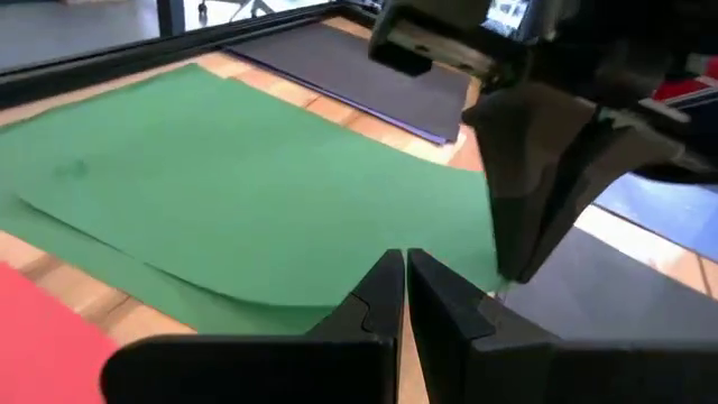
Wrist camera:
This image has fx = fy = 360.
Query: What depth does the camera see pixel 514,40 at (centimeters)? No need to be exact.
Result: ~14 cm
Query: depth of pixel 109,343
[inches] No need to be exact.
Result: ~7 in
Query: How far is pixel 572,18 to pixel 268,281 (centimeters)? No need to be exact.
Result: ~21 cm
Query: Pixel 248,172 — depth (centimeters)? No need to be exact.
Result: ~30 cm
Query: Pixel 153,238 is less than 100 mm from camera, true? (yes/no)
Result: no
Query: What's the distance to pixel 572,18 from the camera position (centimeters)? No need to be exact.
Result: ~13 cm
